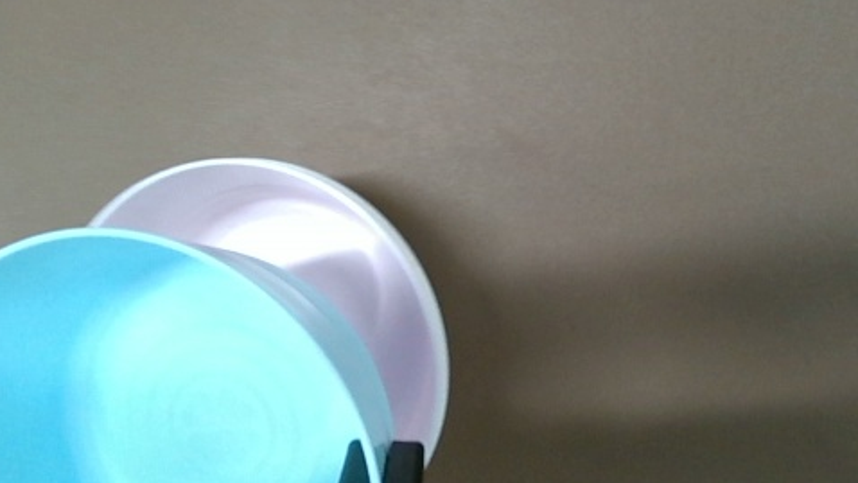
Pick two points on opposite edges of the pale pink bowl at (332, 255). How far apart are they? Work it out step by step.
True size ≈ 11.8 cm
Edges: (168, 170), (448, 365)
Size in the image = sqrt((448 - 168)^2 + (365 - 170)^2) = 341 px
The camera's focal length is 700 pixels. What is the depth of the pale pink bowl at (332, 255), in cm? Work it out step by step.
Distance = focal length * true size / size in the image = 700 * 11.8 / 341 = 24.2 cm
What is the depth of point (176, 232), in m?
0.25
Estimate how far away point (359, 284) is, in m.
0.24
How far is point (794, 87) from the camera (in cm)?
21.1
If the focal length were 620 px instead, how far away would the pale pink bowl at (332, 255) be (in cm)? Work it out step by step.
Distance = focal length * true size / size in the image = 620 * 11.8 / 341 = 21.5 cm
